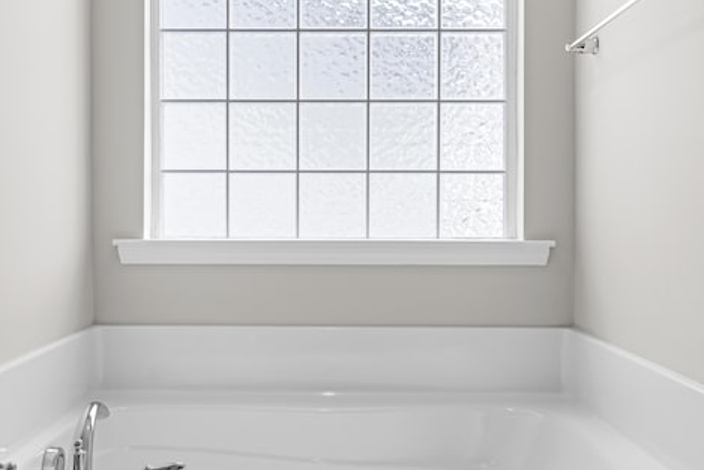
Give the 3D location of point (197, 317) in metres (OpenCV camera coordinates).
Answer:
(-0.47, 0.25, 2.52)

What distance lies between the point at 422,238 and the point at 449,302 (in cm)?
23

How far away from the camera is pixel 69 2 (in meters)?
2.31

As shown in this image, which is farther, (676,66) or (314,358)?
(314,358)

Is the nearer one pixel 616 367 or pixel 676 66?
pixel 676 66

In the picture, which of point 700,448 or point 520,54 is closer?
point 700,448

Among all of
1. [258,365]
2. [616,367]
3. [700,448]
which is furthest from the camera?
[258,365]

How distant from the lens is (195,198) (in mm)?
2642

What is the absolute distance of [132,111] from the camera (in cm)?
253

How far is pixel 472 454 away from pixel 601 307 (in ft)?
1.78

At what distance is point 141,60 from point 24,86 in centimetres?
61

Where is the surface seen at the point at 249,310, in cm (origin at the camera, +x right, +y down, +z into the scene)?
(-31, 23, 252)

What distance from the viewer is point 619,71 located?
6.96 feet

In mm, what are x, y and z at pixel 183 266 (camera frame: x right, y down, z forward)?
(-511, 96, 2515)

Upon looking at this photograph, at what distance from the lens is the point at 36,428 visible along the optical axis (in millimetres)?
1992

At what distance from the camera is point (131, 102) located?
2.53 m

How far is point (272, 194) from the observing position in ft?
8.69

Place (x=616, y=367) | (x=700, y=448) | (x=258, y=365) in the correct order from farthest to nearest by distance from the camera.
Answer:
1. (x=258, y=365)
2. (x=616, y=367)
3. (x=700, y=448)

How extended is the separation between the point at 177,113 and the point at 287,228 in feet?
1.67

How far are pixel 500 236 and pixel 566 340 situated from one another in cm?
38

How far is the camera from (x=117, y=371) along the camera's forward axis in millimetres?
2508

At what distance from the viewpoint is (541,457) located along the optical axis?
2204 mm

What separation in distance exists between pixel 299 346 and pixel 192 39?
1024mm
